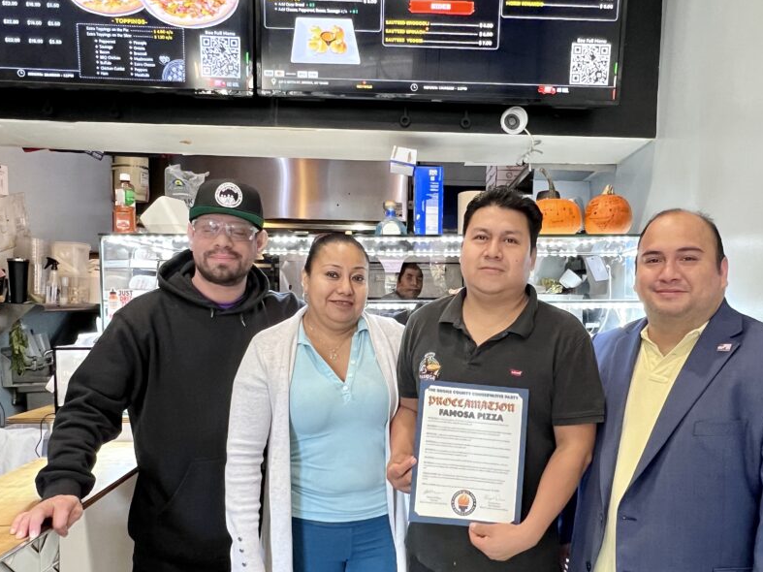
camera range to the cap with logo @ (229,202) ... 150 centimeters.
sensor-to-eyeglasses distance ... 151 centimeters.
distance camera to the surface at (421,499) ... 124 centimeters.
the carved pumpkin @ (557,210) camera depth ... 192 centimeters.
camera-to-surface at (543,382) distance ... 123 centimeters.
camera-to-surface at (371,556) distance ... 142 centimeters.
